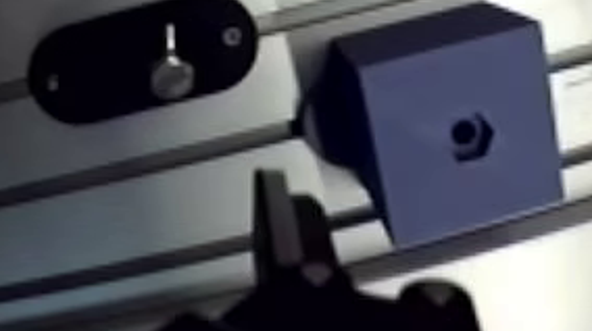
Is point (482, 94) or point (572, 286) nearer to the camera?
point (482, 94)

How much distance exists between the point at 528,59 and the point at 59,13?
20.2cm

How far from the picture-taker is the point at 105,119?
0.346 meters

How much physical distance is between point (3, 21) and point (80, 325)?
0.157 meters

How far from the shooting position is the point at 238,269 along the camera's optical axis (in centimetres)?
38.9

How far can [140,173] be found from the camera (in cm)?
37.0

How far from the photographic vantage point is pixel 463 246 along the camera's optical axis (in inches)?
15.28

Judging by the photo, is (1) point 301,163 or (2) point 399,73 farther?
(1) point 301,163

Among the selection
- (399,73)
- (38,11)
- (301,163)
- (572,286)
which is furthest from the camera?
(572,286)

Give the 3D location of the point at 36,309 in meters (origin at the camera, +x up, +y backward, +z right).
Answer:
(-0.075, -0.386, -0.130)

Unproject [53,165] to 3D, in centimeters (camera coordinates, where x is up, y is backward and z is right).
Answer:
(-0.1, -36.3, -11.3)

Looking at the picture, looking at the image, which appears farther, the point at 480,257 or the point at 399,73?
the point at 480,257

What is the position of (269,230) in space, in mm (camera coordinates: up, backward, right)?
(-12, -144, -5)

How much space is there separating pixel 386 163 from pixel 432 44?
48 mm

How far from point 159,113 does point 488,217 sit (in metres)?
0.153

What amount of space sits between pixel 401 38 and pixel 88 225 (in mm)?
171

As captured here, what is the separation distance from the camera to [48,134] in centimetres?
35.8

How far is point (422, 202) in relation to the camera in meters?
0.307

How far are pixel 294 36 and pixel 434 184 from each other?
97mm

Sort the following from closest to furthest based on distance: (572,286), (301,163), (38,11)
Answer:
(38,11), (301,163), (572,286)

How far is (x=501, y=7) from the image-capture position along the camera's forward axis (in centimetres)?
35.8

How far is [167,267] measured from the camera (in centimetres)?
38.6

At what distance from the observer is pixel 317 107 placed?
352mm
